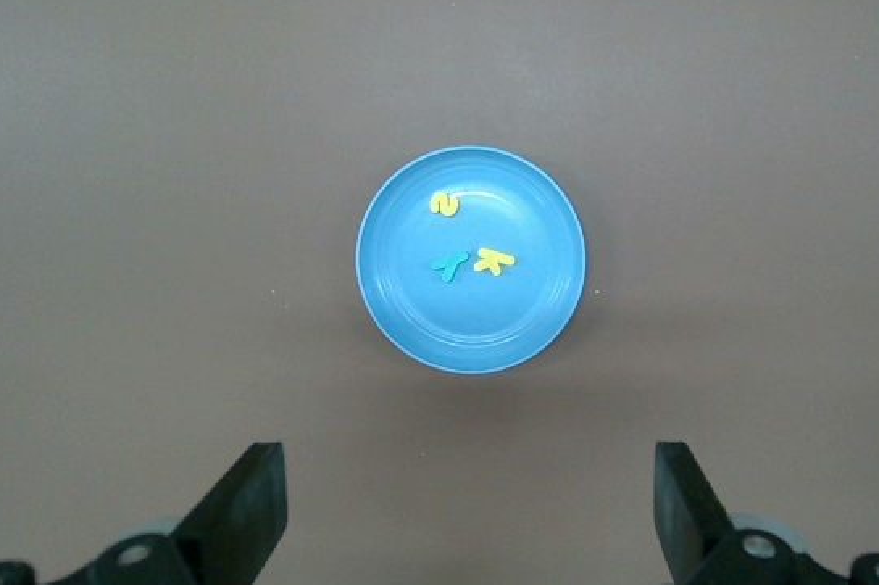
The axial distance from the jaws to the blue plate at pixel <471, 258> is 39.1 cm.
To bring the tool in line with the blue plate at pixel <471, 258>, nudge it left.
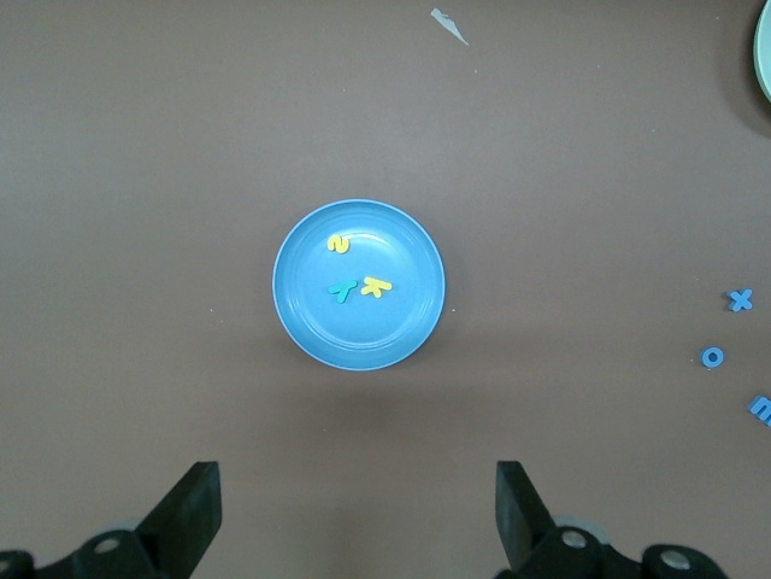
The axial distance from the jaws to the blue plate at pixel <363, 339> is 39.4 cm.
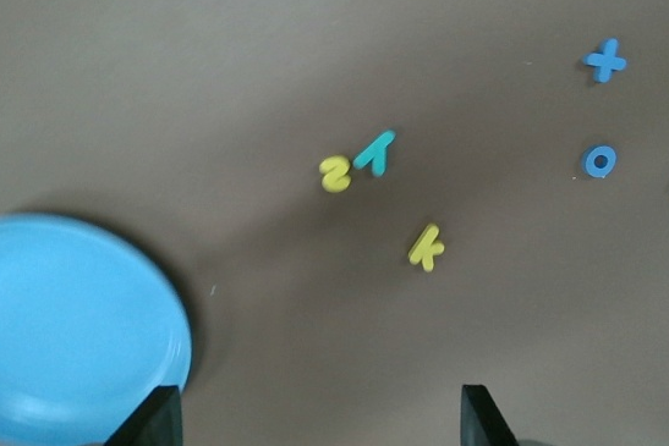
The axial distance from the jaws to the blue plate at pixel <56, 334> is 19.0 cm.
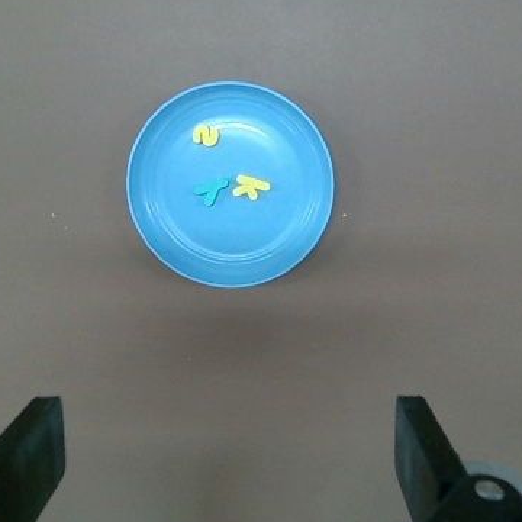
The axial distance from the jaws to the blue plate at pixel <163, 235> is 38.9 cm.
